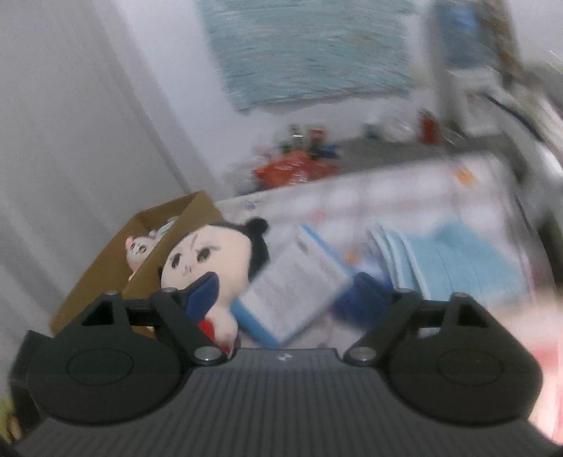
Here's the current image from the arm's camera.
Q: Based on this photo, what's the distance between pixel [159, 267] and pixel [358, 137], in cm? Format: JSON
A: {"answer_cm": 141.7}
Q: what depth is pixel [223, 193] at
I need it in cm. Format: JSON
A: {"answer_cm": 173.9}
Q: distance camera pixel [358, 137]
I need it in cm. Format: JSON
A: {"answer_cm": 149.8}
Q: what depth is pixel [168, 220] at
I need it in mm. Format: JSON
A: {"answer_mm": 581}
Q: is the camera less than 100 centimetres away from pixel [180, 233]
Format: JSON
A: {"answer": true}
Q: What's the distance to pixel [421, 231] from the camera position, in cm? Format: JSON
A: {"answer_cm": 30.9}
